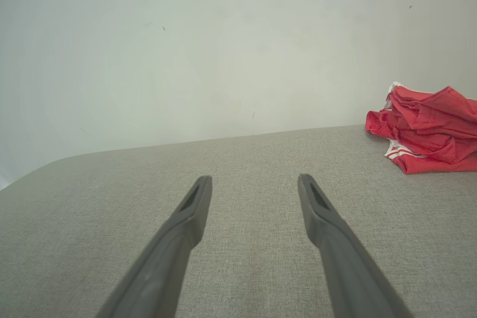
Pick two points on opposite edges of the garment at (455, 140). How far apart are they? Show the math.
Physical size: about 9.6 cm
Endpoints: (455, 90), (455, 171)
Apparent size = 171 - 90 = 81 px
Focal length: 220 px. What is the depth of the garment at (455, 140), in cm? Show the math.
Depth = focal length * physical size / apparent size = 220 * 9.6 / 81 = 26.1 cm
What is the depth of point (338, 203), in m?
0.245
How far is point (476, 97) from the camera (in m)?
0.544
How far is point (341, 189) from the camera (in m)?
0.265
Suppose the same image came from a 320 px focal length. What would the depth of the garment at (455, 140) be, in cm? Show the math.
Depth = focal length * physical size / apparent size = 320 * 9.6 / 81 = 37.9 cm
